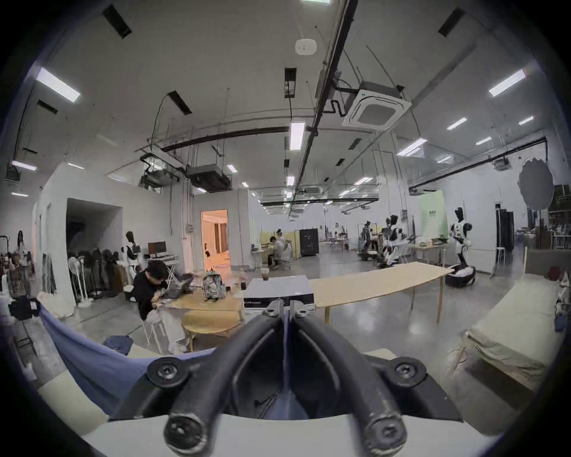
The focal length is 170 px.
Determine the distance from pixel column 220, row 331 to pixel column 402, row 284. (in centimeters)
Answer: 184.9 cm.
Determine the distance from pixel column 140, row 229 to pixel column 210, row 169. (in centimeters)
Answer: 297.8 cm.
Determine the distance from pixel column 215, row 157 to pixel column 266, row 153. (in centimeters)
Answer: 244.8 cm.
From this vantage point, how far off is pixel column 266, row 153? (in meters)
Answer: 7.553 m.
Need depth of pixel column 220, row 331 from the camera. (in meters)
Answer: 1.374 m.
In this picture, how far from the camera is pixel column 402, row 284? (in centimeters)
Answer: 136.6 cm.
